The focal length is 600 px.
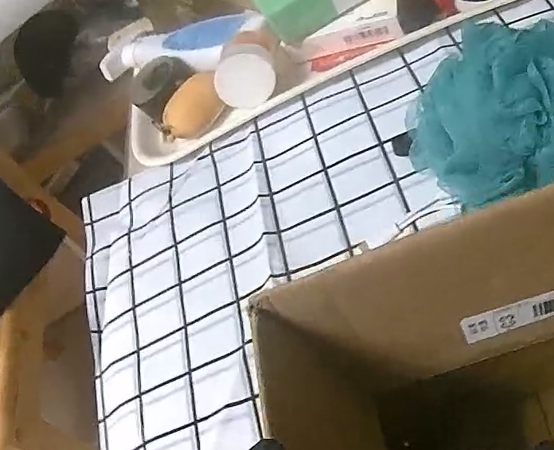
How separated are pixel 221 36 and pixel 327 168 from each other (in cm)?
19.9

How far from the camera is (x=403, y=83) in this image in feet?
1.539

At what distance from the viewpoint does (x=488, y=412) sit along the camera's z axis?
276 millimetres

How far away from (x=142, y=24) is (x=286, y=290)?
61.6cm

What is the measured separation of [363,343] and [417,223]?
19.0 centimetres

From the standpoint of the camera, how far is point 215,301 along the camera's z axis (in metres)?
0.431

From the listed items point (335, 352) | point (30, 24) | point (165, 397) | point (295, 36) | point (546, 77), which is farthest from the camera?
point (30, 24)

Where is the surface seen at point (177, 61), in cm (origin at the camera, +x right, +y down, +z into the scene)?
(-10.3, -16.4, 57.3)

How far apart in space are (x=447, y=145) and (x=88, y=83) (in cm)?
74.1

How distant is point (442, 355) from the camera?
0.726 ft

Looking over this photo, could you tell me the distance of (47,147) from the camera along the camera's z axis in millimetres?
898

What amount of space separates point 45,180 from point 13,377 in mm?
435

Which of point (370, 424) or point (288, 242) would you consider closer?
point (370, 424)

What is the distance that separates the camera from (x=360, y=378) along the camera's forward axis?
0.228 metres

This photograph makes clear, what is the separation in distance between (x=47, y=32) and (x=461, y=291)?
0.883m

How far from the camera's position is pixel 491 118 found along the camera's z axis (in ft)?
0.965

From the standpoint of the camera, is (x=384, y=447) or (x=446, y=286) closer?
(x=446, y=286)

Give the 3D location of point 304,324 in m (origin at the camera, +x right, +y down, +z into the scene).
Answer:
(0.009, 0.035, 0.204)

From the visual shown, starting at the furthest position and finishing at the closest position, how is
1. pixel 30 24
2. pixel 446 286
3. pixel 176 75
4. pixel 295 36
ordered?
pixel 30 24
pixel 176 75
pixel 295 36
pixel 446 286

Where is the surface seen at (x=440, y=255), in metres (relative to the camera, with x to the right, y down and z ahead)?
(0.052, 0.009, 0.184)

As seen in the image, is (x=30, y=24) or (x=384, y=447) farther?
(x=30, y=24)

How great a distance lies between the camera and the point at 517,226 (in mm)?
176

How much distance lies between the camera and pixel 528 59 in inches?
11.45
